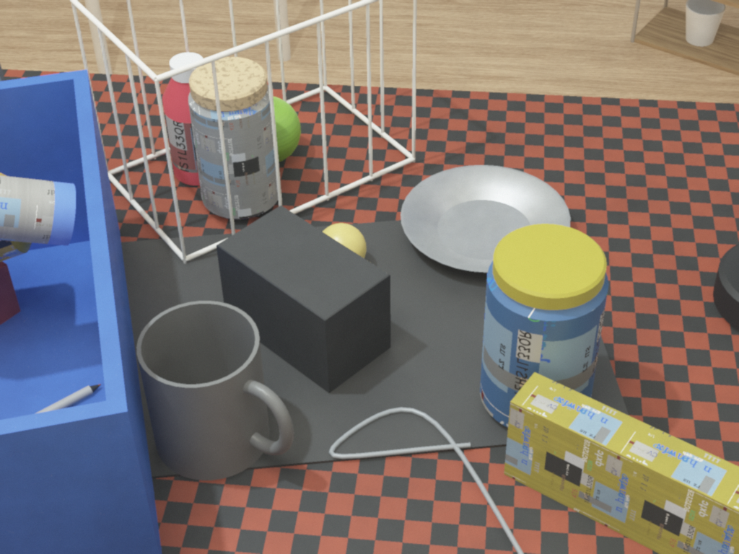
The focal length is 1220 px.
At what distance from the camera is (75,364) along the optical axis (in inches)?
38.31

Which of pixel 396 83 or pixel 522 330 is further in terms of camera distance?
pixel 396 83

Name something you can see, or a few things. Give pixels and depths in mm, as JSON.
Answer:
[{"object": "plate", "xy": [476, 212], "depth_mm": 1101}]

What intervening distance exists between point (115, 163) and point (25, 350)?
0.258 metres

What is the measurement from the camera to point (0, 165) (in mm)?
1014

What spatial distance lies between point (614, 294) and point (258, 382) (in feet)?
1.131

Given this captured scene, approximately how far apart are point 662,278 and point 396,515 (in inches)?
13.26

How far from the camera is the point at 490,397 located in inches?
35.75

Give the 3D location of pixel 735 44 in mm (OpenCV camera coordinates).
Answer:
(785, -500, 2617)

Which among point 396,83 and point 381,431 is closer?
point 381,431

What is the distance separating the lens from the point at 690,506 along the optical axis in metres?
0.787

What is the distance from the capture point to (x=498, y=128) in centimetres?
120.9

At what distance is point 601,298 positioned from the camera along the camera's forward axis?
2.752 feet

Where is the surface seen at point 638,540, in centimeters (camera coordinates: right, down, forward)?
(18.5, 18.1, 83.9)

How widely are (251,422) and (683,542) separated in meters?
0.307

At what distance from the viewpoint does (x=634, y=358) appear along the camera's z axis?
0.971 meters

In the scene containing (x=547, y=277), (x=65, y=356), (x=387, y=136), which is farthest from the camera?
(x=387, y=136)

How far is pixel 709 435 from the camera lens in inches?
35.88
